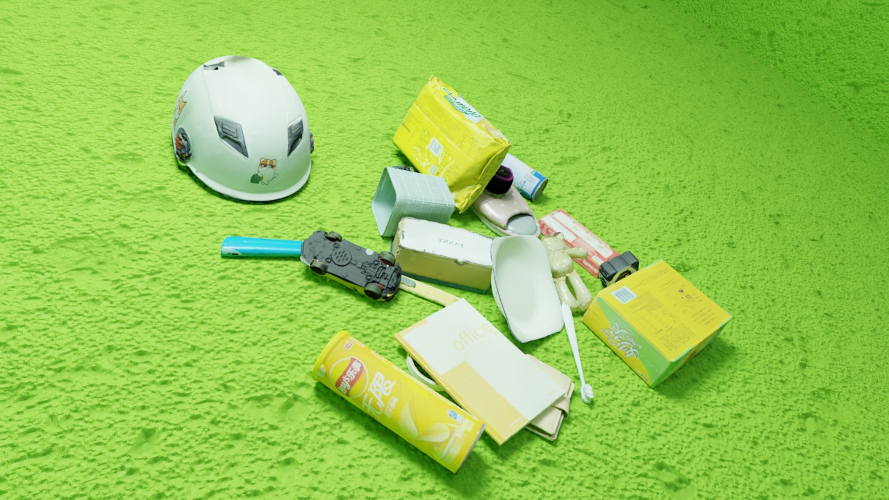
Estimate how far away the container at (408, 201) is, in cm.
106.7
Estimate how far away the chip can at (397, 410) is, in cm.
77.4
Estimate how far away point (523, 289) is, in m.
0.969
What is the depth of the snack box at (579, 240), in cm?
118.9
